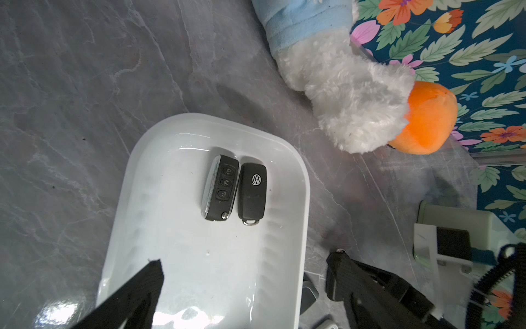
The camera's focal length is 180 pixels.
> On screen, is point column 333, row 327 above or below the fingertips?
Point column 333, row 327 appears below the fingertips in the image.
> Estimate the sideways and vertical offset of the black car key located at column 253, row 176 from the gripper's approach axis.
You'd move 0.1 in to the left and 0.8 in down.
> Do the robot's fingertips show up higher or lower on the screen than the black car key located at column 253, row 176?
The robot's fingertips are lower in the shot.
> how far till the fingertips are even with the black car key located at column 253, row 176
Estimated 5.0 in.
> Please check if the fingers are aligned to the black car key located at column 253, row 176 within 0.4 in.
No
